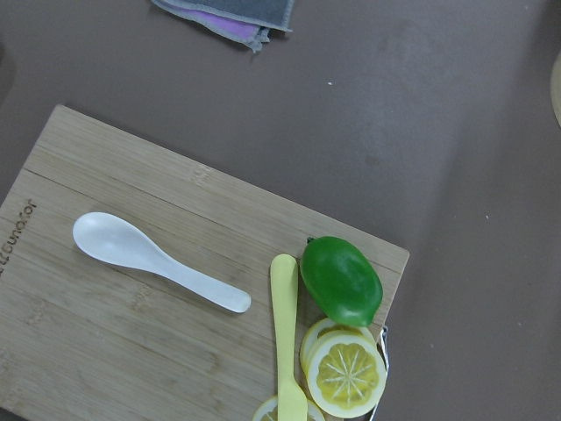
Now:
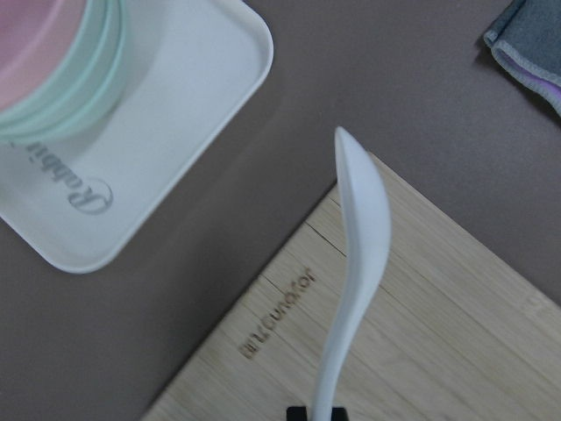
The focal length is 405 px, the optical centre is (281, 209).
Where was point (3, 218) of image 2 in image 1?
out of view
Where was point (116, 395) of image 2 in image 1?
out of view
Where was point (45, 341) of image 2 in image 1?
out of view
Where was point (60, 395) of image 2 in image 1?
out of view
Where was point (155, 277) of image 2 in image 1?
out of view
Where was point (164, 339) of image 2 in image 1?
out of view
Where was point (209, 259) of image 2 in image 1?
out of view
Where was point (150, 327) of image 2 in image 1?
out of view
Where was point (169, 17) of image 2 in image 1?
out of view
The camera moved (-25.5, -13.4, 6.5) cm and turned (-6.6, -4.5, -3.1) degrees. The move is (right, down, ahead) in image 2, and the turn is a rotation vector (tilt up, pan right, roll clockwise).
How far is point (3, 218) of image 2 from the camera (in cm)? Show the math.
Same point in image 1: out of view, so can't triangulate
Estimated depth ≈ 30.9 cm
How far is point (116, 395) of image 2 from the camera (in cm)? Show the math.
Same point in image 1: out of view, so can't triangulate
Estimated depth ≈ 30.1 cm
